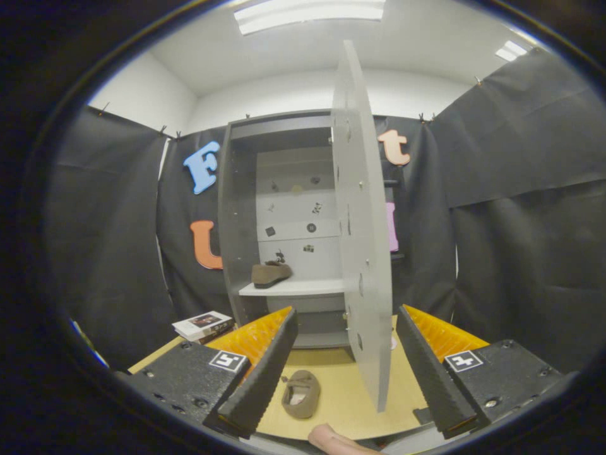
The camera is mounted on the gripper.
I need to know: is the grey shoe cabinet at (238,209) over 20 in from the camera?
No.
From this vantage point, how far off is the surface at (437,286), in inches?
19.3 in.
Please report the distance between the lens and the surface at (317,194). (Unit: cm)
36.5 cm.
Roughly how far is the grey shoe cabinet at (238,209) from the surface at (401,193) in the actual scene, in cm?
43.7 cm.
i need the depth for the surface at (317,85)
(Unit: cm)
77.7 cm.
